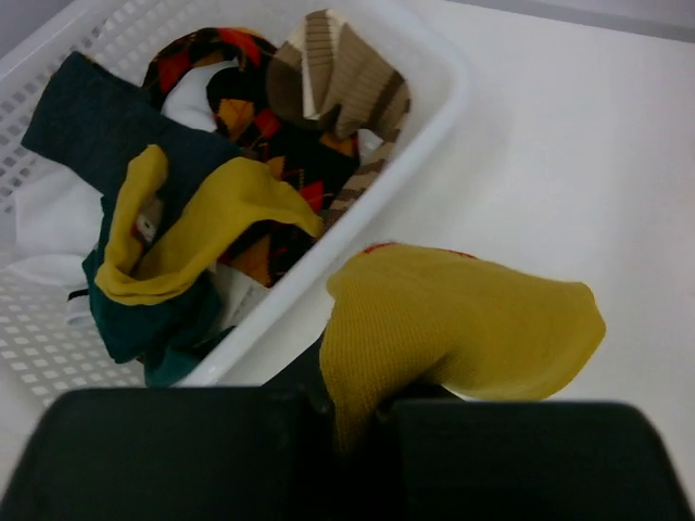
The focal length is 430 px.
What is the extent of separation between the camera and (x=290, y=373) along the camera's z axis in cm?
8.8

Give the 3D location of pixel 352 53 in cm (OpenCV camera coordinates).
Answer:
(-0.1, -15.2, 30.9)

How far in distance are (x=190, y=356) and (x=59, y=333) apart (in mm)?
115

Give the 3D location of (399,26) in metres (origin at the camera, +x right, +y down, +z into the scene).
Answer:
(0.031, -0.160, 0.288)

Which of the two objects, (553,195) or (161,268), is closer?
(161,268)

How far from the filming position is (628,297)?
1.092ft

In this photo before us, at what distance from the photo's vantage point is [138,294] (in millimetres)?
241

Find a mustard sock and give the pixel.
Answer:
(467, 326)

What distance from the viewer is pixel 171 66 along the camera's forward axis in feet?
1.159

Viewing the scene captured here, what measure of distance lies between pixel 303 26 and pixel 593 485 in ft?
1.211

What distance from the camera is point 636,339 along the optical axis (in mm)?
324

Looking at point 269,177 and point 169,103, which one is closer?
point 269,177

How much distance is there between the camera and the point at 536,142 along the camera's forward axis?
374 mm

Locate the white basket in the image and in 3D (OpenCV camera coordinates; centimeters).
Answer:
(429,136), at (4.7, -7.7, 26.2)

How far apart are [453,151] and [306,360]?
32.0cm

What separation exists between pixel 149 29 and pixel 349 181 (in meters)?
0.203

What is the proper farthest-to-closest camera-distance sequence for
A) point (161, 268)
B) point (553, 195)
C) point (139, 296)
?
point (553, 195) > point (161, 268) > point (139, 296)

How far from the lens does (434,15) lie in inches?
16.40

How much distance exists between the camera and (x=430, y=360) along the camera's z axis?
0.274 ft
